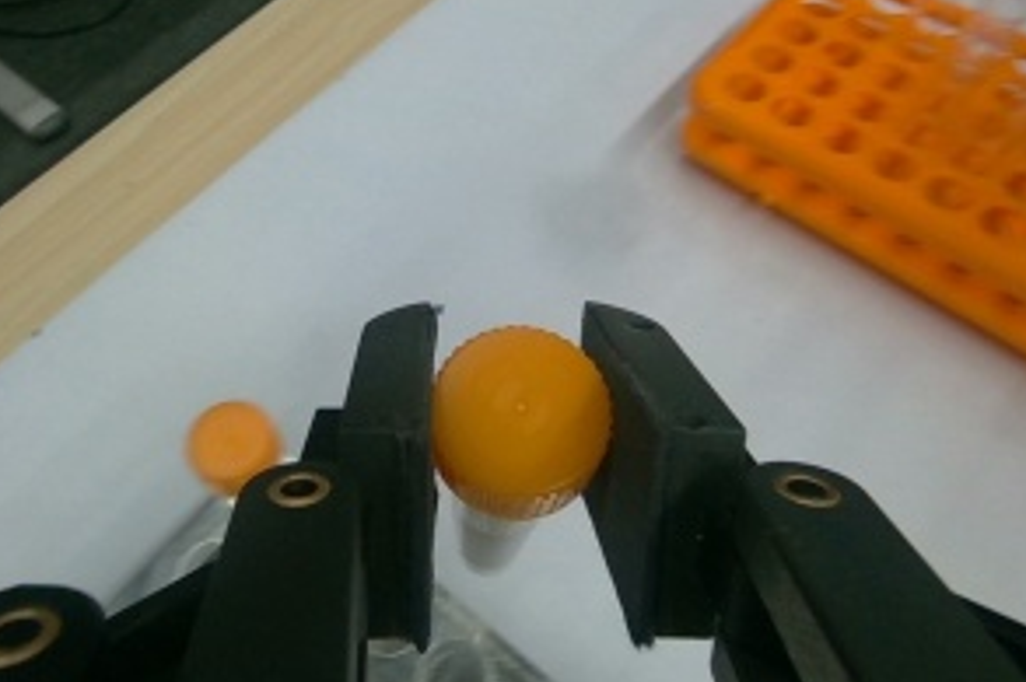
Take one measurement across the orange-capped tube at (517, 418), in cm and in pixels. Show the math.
True size ≈ 2.3 cm
Edge pixels: (488, 330), (549, 512)
Size in pixels = √((549 − 488)² + (512 − 330)²) = 192 px
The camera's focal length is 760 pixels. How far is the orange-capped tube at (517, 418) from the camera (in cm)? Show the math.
Depth = focal length × true size / size in pixels = 760 × 2.3 / 192 = 9.1 cm
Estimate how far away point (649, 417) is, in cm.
7.8
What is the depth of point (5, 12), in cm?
143.4
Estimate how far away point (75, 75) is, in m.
1.348
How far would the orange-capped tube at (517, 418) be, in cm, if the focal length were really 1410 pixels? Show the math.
Depth = focal length × true size / size in pixels = 1410 × 2.3 / 192 = 16.9 cm
